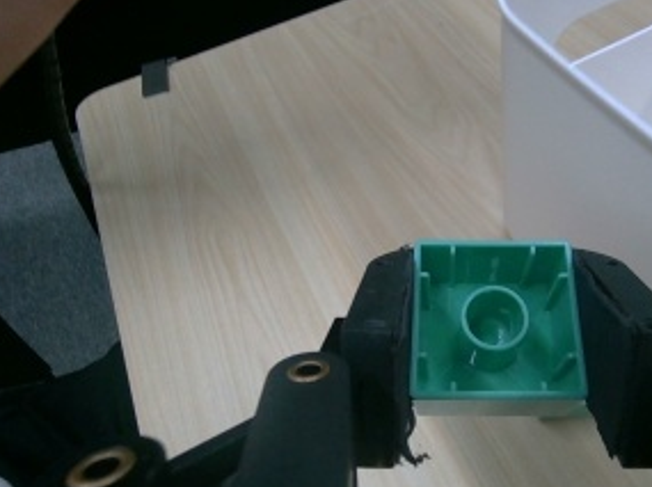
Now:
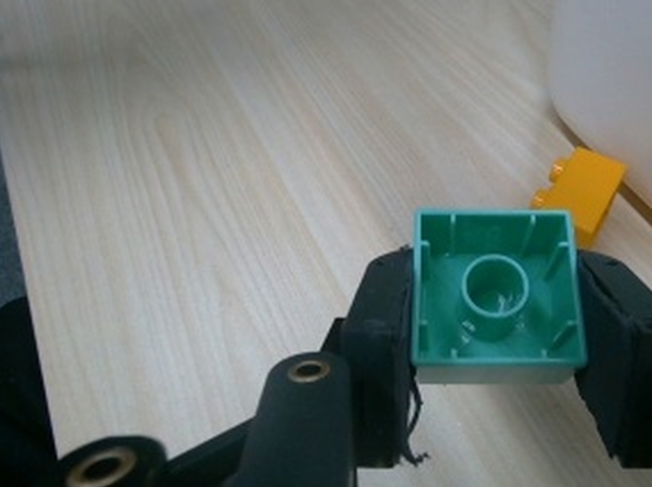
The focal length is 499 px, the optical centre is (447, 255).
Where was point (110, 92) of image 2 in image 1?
[182, 210]
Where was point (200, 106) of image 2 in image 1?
[248, 223]
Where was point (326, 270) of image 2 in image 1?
hidden
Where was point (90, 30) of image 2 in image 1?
[166, 157]
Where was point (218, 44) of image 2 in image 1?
[262, 170]
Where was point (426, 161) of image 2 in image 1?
hidden
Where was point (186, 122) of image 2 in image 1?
[238, 236]
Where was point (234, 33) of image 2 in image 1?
[274, 161]
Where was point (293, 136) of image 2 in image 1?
[317, 249]
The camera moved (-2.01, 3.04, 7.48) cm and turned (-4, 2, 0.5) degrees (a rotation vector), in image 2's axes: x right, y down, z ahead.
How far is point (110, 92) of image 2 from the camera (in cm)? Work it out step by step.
In image 1: (182, 210)
Lens distortion: small
Corrected for the turn = (182, 210) rotated by (4, -2, -0.5) degrees = (156, 176)
Shift in y = 176 − 92 = 84 px
Pixels from centre = 176 − 255 = -79 px
Depth = (focal length × move down − pixels from centre × move ahead) / shift = (499 × 3.04 − (-79) × 7.48) / 84 = (1516.96 − (-590.92)) / 84 = 2107.88 / 84 = 25.1 cm
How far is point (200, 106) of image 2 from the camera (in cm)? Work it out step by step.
In image 1: (248, 223)
Lens distortion: small
Corrected for the turn = (248, 223) rotated by (4, -2, -0.5) degrees = (226, 189)
Shift in y = 189 − 106 = 83 px
Pixels from centre = 189 − 255 = -66 px
Depth = (focal length × move down − pixels from centre × move ahead) / shift = (499 × 3.04 − (-66) × 7.48) / 83 = (1516.96 − (-493.68)) / 83 = 2010.64 / 83 = 24.2 cm
